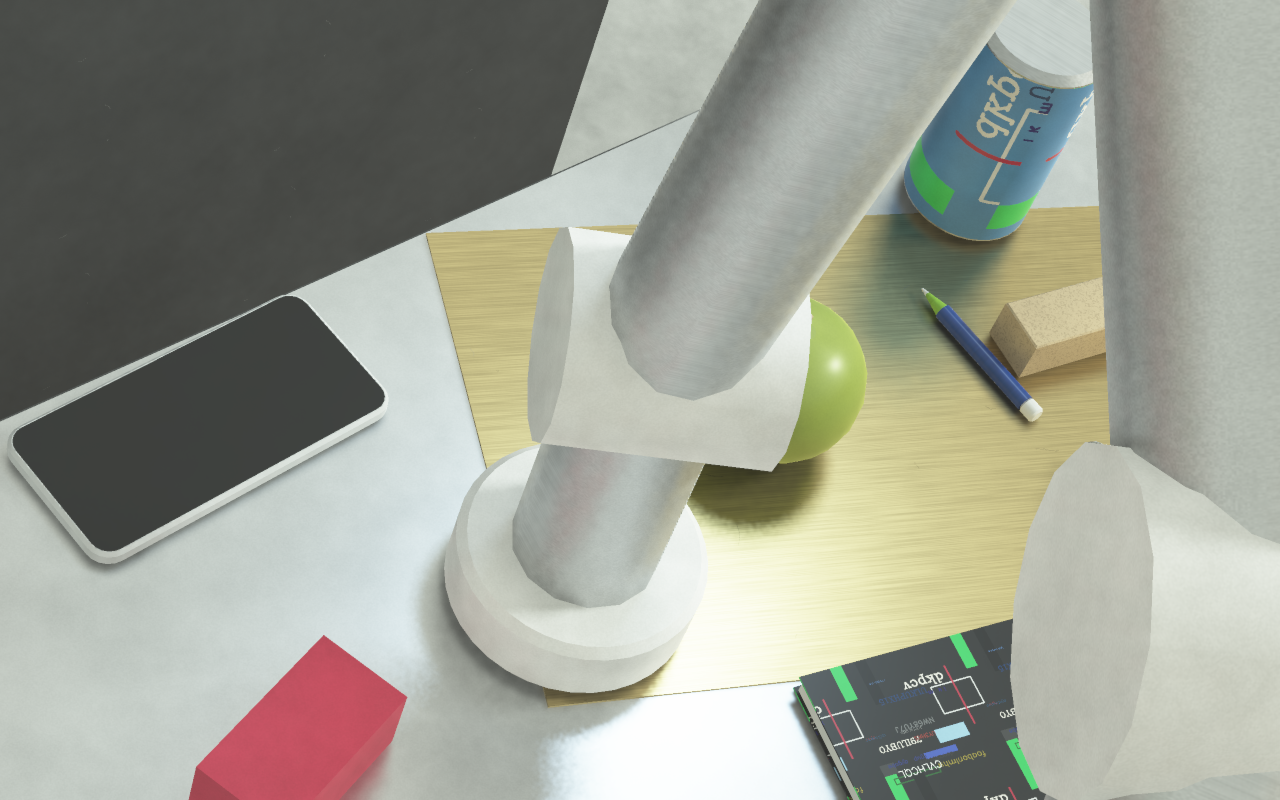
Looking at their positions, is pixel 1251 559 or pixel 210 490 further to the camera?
pixel 210 490

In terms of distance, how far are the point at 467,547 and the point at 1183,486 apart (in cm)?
54.7

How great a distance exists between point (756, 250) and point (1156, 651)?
0.32m

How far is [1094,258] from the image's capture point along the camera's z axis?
132.5 cm

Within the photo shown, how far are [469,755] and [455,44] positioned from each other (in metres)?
0.70

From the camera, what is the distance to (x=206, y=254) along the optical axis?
1.66 m

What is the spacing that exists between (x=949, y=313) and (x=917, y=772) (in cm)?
26.0

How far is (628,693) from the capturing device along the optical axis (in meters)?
1.10

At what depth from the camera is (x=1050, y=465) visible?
48.66 inches

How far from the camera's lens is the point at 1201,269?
565 mm

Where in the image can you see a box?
(1052,328)

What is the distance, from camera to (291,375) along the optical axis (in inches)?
45.27

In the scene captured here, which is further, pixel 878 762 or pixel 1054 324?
pixel 1054 324

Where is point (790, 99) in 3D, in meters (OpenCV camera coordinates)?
(0.045, -0.089, 0.773)

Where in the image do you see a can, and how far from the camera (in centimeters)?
(1005,122), 124.0 centimeters

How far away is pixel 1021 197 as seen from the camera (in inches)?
50.60

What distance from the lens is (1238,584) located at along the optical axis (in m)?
0.56

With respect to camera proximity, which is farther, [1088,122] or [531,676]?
[1088,122]

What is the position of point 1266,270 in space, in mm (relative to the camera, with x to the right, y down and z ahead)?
(135, -28, 561)
